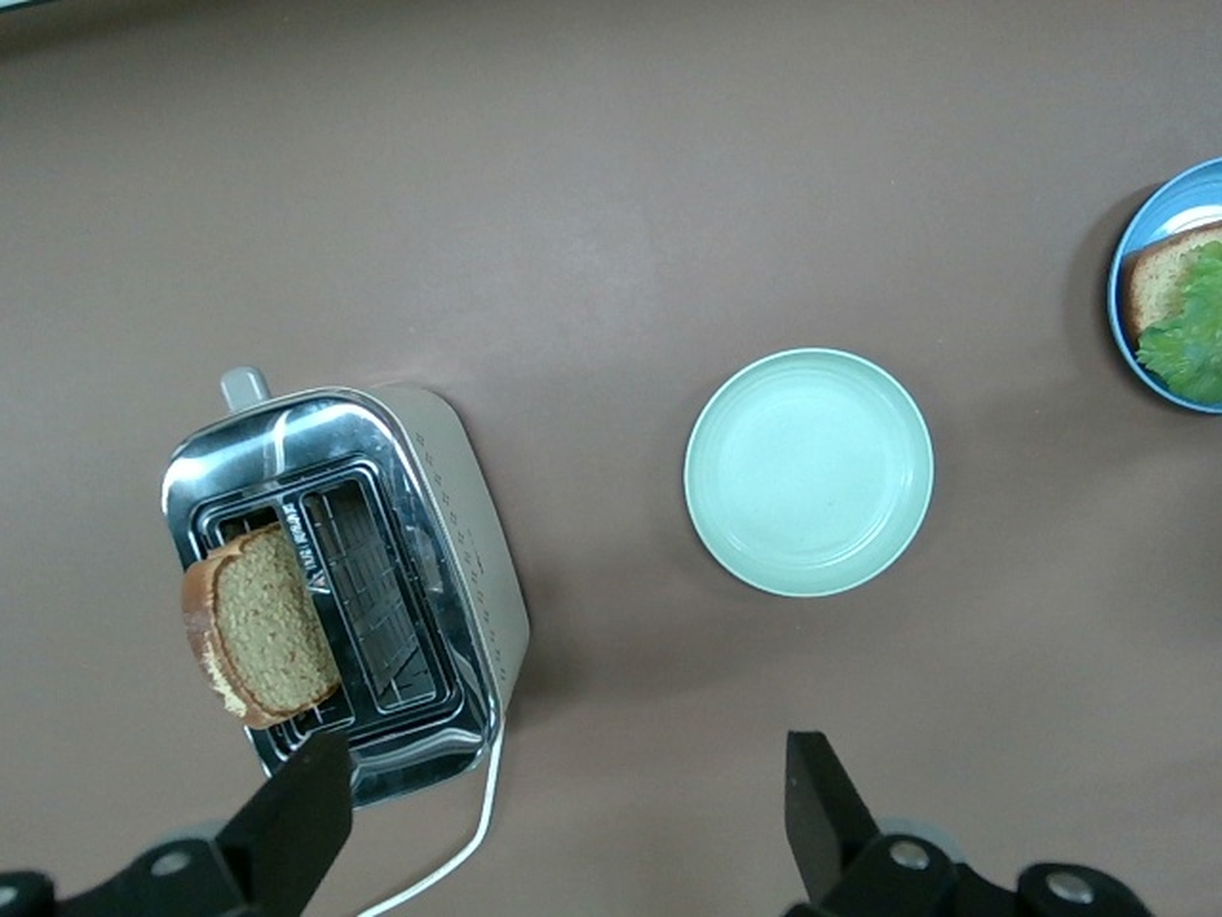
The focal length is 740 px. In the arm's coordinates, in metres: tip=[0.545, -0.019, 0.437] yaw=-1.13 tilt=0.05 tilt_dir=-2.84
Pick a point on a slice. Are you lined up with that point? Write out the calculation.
Slice: pixel (256, 635)
Spot straight below the gripper: (608, 469)
Gap right in the picture ≈ -0.191 m
Gap up in the picture ≈ -0.059 m
Picture right, in the arm's axes = (cos(yaw), sin(yaw)) = (cos(-1.13), sin(-1.13)) = (0.427, -0.904)
Picture up, in the arm's axes = (-sin(yaw), cos(yaw)) = (0.904, 0.427)
Move = gap right · picture right + gap up · picture up = -0.191 · (0.427, -0.904) + (-0.059) · (0.904, 0.427) = (-0.135, 0.147) m
Goal = tip + move = (0.545, -0.019) + (-0.135, 0.147) = (0.410, 0.128) m
Length of the move = √((-0.135)² + 0.147²) = 0.200 m
Lined up (within 0.02 m)? 0.200 ≥ 0.02, so no
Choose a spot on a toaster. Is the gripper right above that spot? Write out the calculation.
Toaster: pixel (371, 482)
Spot straight below the gripper: (608, 469)
Gap right in the picture ≈ -0.132 m
Gap up in the picture ≈ 0.020 m
Picture right, in the arm's axes = (cos(yaw), sin(yaw)) = (cos(-1.13), sin(-1.13)) = (0.427, -0.904)
Picture up, in the arm's axes = (-sin(yaw), cos(yaw)) = (0.904, 0.427)
Move = gap right · picture right + gap up · picture up = -0.132 · (0.427, -0.904) + 0.020 · (0.904, 0.427) = (-0.038, 0.128) m
Goal = tip + move = (0.545, -0.019) + (-0.038, 0.128) = (0.507, 0.109) m
Length of the move = √((-0.038)² + 0.128²) = 0.134 m
Lined up (within 0.02 m)? 0.134 ≥ 0.02, so no
